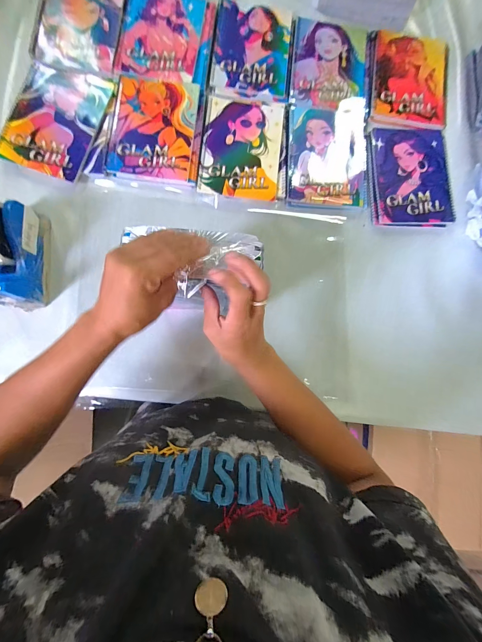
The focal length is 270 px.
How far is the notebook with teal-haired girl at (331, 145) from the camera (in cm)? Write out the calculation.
Edges: (346, 98), (346, 206)
True span ≈ 20.8 cm
Span in pixels = 206 − 98 = 108 px
Distance from the camera = focal length × true span / span in pixels = 270 × 20.8 / 108 = 52.0 cm
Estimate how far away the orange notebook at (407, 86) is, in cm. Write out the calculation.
Edges: (404, 34), (404, 127)
True span ≈ 19.3 cm
Span in pixels = 127 − 34 = 93 px
Distance from the camera = focal length × true span / span in pixels = 270 × 19.3 / 93 = 56.0 cm
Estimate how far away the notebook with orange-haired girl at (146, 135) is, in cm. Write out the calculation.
Edges: (158, 80), (146, 178)
True span ≈ 18.6 cm
Span in pixels = √((158 − 146)² + (178 − 80)²) = 99 px
Distance from the camera = focal length × true span / span in pixels = 270 × 18.6 / 99 = 50.7 cm
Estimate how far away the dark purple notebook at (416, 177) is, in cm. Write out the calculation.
Edges: (412, 128), (412, 226)
True span ≈ 19.3 cm
Span in pixels = 226 − 128 = 98 px
Distance from the camera = focal length × true span / span in pixels = 270 × 19.3 / 98 = 53.2 cm
